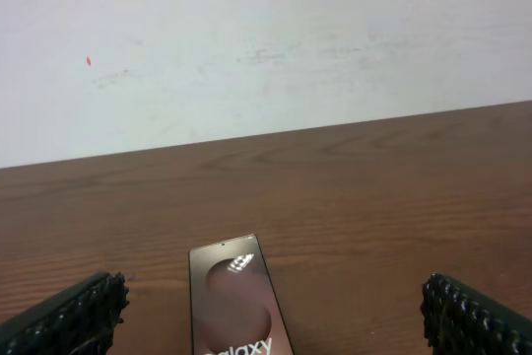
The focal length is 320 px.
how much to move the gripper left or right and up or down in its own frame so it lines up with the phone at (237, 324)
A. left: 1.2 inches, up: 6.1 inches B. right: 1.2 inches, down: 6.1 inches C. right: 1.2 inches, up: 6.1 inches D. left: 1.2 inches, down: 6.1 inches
D
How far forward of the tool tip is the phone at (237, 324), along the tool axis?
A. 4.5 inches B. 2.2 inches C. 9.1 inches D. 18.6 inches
A
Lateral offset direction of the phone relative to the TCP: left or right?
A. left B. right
A
